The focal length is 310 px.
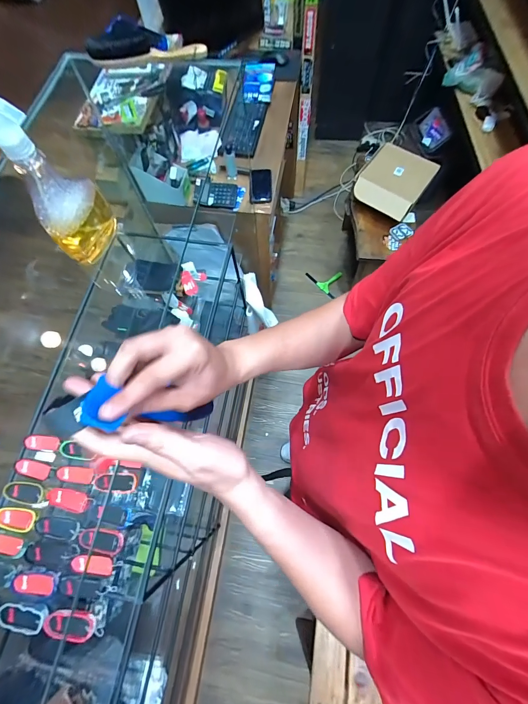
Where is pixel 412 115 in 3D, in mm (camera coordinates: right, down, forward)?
(870, -1383, 1822)

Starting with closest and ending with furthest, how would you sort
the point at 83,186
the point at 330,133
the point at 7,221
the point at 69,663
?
the point at 83,186
the point at 69,663
the point at 7,221
the point at 330,133

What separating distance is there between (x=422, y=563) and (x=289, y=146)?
6.280 feet

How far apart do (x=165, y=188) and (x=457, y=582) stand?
44.35 inches

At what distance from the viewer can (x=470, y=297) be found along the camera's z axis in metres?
0.22

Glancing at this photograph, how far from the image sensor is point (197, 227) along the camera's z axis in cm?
109.9

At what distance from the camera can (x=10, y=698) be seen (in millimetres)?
476

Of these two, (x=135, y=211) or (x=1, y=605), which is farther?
(x=135, y=211)

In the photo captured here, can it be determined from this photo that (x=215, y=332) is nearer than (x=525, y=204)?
No

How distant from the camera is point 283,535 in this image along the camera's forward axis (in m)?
0.29

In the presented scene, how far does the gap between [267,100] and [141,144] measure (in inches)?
21.84

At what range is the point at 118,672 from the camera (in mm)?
741

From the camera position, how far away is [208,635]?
126.0 centimetres

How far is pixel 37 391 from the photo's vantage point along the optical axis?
163.8 cm

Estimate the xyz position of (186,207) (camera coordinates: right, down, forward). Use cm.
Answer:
(-26.3, -49.3, 106.1)

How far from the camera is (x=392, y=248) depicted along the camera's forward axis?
50.41 inches

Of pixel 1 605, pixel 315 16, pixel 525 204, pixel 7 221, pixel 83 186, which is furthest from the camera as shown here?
pixel 7 221

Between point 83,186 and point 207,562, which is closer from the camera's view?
point 83,186

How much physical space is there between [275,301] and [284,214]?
24.33 inches

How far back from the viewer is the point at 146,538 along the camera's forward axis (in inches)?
36.46

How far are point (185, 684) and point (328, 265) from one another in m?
1.99

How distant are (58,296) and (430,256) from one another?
6.118 feet

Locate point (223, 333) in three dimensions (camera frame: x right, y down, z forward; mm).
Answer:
(-173, -78, 1340)
